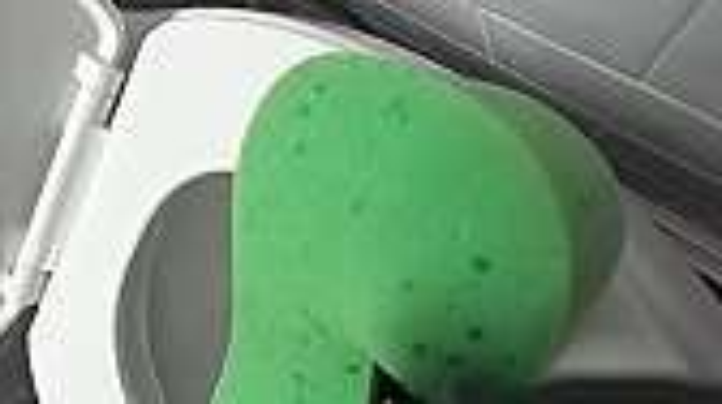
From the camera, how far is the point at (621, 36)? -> 158 mm.
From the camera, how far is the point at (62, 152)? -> 264 mm.
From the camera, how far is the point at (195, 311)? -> 375 mm.
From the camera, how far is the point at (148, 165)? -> 255 mm.
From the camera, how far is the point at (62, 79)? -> 256 mm.
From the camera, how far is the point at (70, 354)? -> 285 mm.
